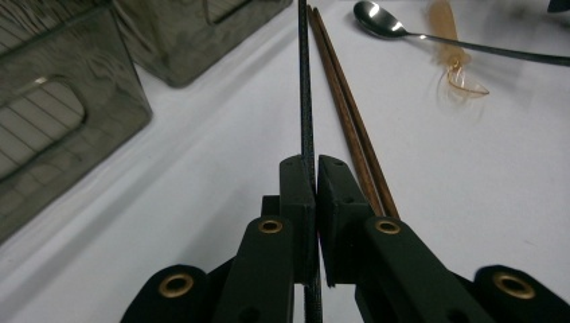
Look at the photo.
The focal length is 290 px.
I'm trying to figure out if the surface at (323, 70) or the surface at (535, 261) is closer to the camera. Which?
The surface at (535, 261).
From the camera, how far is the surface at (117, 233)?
5.9 inches.
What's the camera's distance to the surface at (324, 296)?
5.5 inches.
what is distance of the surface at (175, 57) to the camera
7.1 inches.
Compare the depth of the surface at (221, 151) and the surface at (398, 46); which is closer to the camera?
The surface at (221, 151).
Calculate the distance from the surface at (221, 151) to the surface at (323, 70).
4.1 inches.
